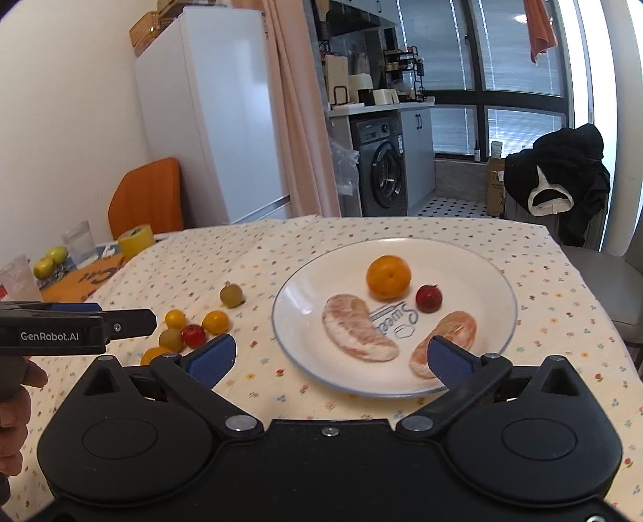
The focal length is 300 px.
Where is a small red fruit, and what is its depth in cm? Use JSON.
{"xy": [429, 298], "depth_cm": 25.6}
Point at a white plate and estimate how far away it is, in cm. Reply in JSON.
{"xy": [482, 345], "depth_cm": 19.6}
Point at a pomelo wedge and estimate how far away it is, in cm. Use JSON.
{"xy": [358, 334], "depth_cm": 22.8}
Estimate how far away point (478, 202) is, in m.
2.385
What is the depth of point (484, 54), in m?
1.786
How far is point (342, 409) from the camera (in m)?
0.194
